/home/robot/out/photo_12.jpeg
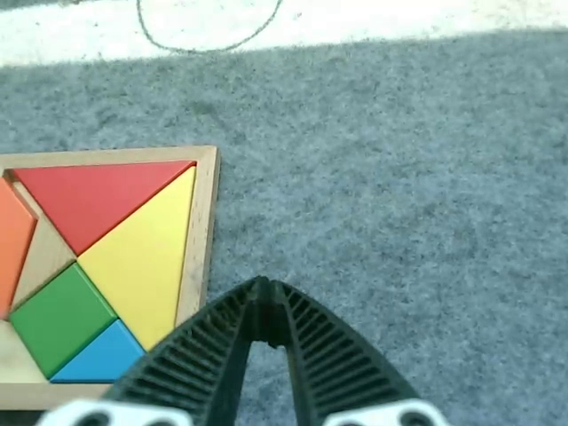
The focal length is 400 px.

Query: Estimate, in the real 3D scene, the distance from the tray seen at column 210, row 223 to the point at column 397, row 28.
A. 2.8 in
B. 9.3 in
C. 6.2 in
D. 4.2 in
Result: C. 6.2 in
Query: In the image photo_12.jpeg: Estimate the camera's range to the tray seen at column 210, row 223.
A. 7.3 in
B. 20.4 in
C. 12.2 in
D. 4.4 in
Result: A. 7.3 in
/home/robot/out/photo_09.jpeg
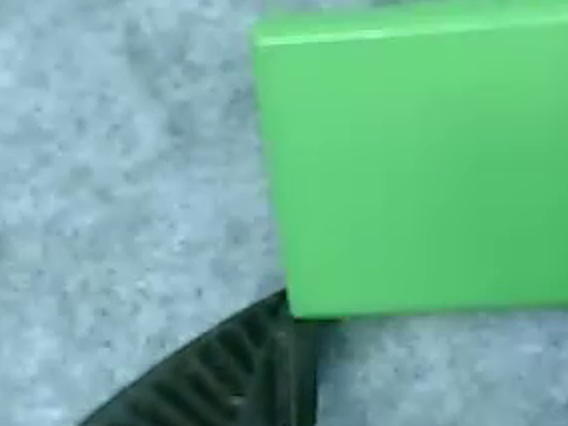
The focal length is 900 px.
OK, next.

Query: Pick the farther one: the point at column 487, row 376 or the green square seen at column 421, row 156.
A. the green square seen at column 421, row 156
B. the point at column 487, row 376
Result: B. the point at column 487, row 376
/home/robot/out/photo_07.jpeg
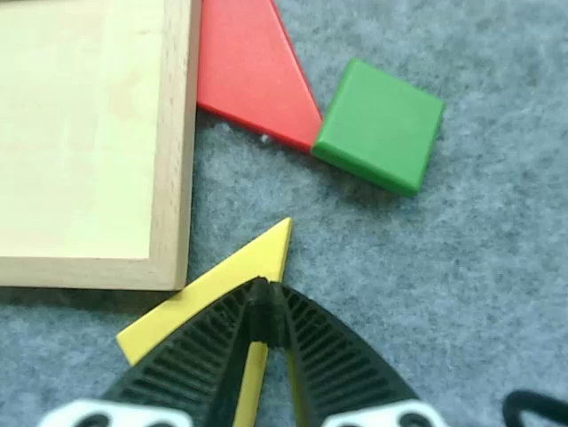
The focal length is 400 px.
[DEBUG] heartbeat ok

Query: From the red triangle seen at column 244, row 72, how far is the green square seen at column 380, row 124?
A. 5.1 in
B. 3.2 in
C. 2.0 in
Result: C. 2.0 in
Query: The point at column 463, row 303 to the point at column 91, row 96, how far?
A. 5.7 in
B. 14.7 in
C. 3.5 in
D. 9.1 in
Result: A. 5.7 in
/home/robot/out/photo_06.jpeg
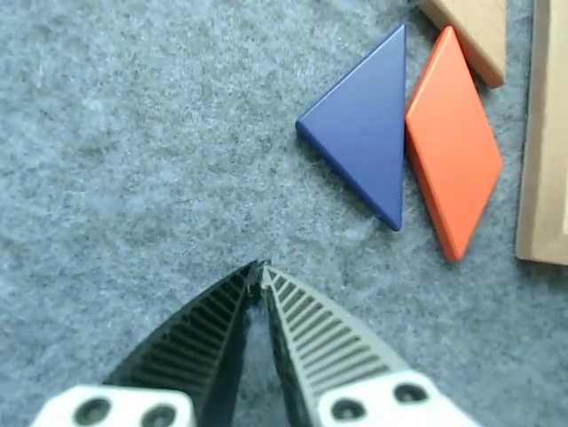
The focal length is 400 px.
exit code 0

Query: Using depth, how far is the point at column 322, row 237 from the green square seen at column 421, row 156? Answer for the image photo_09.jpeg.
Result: 0.6 in
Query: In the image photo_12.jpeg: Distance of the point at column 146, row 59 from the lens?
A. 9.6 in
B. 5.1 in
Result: A. 9.6 in
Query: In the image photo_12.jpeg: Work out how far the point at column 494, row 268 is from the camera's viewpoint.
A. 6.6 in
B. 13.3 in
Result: A. 6.6 in
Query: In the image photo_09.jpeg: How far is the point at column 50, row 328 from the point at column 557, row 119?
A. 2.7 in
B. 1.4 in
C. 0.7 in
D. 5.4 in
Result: A. 2.7 in
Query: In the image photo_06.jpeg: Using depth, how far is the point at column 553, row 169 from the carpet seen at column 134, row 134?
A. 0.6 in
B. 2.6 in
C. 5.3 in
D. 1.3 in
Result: C. 5.3 in
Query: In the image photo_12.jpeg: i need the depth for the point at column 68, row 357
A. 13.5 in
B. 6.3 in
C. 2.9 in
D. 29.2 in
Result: B. 6.3 in
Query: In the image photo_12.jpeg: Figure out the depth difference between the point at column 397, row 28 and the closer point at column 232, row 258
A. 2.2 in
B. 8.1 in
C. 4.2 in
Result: A. 2.2 in
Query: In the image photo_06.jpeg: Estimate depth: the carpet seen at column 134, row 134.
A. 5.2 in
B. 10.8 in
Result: A. 5.2 in
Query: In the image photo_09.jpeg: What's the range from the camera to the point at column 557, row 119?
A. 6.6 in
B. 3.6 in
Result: B. 3.6 in
